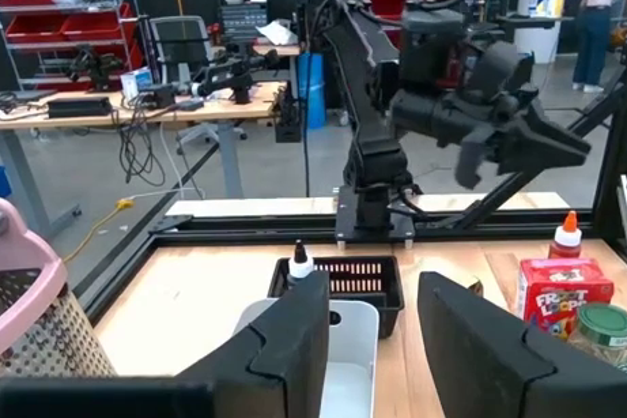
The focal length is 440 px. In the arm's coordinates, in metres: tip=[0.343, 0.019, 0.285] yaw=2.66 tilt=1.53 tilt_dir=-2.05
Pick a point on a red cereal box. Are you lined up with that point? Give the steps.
Red cereal box: at (563, 282)
Going straight down, the gripper lands: below the picture
Error right in the picture ≈ 0.177 m
Error up in the picture ≈ 0.228 m
Picture right, in the arm's axes = (cos(yaw), sin(yaw)) = (cos(2.66), sin(2.66)) = (-0.886, 0.463)
Picture up, in the arm's axes = (-sin(yaw), cos(yaw)) = (-0.463, -0.886)
Move = error right · picture right + error up · picture up = 0.177 · (-0.886, 0.463) + 0.228 · (-0.463, -0.886) = (-0.262, -0.120) m
Goal = tip + move = (0.343, 0.019) + (-0.262, -0.120) = (0.081, -0.101) m
Distance to move = √((-0.262)² + (-0.120)²) = 0.288 m
Lined up (within 0.02 m)? 0.288 ≥ 0.02, so no
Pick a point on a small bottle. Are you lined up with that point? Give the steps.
Small bottle: at (299, 262)
Going straight down, the gripper lands: below the picture
Error right in the picture ≈ -0.057 m
Error up in the picture ≈ 0.339 m
Picture right, in the arm's axes = (cos(yaw), sin(yaw)) = (cos(2.66), sin(2.66)) = (-0.886, 0.463)
Picture up, in the arm's axes = (-sin(yaw), cos(yaw)) = (-0.463, -0.886)
Move = error right · picture right + error up · picture up = -0.057 · (-0.886, 0.463) + 0.339 · (-0.463, -0.886) = (-0.106, -0.327) m
Goal = tip + move = (0.343, 0.019) + (-0.106, -0.327) = (0.237, -0.308) m
Distance to move = √((-0.106)² + (-0.327)²) = 0.344 m
Lined up (within 0.02 m)? 0.344 ≥ 0.02, so no
